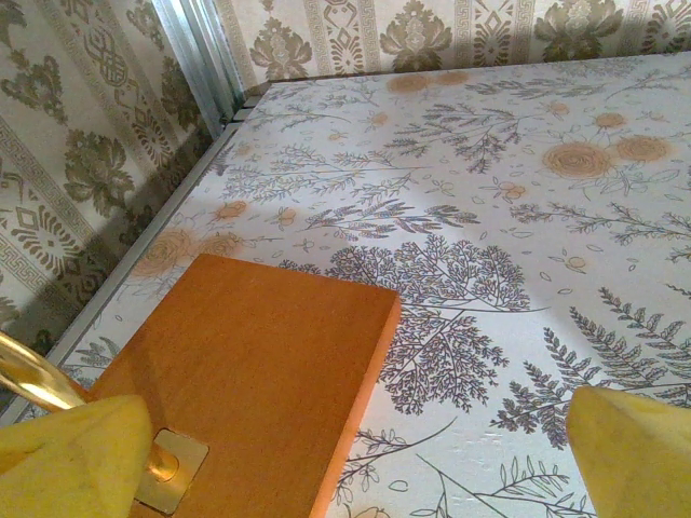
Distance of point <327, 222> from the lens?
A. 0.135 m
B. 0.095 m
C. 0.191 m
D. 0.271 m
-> D.
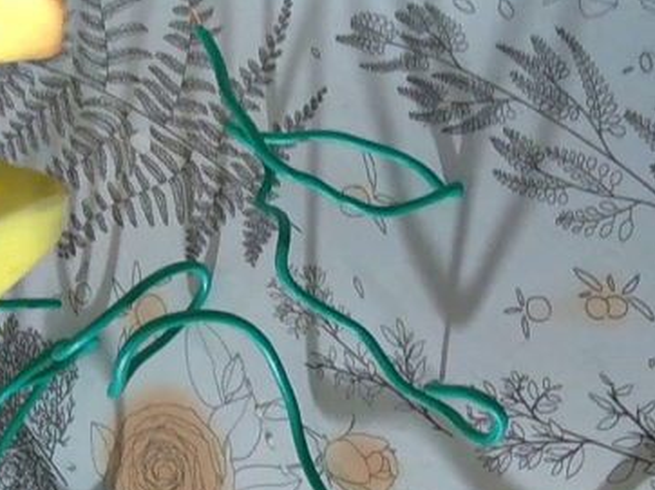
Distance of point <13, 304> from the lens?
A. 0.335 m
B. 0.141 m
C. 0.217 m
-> C.
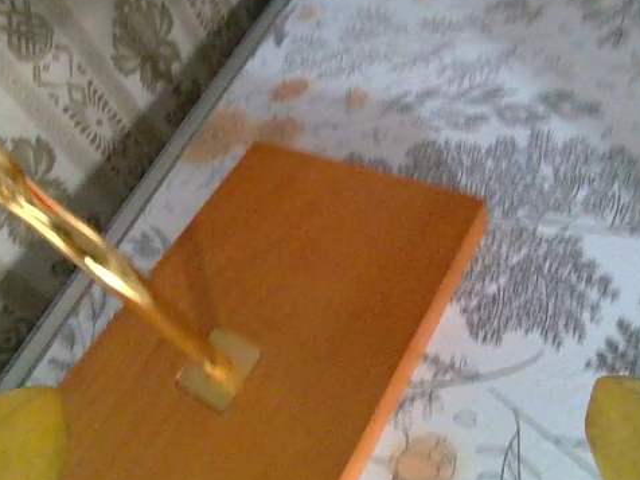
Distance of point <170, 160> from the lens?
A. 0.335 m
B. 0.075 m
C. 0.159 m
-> A.
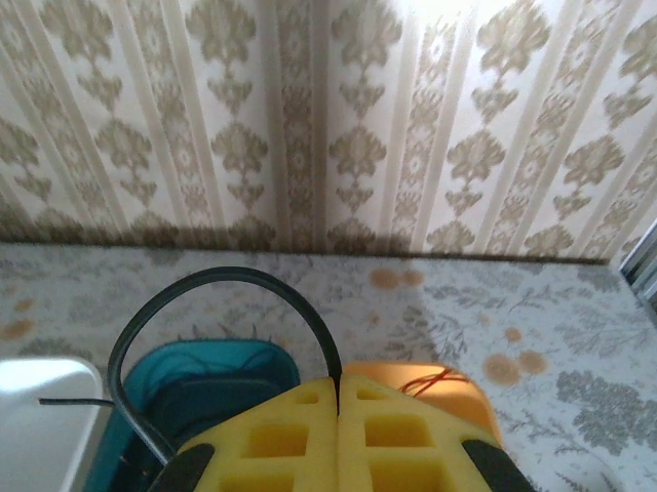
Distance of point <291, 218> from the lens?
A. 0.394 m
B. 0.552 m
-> B.
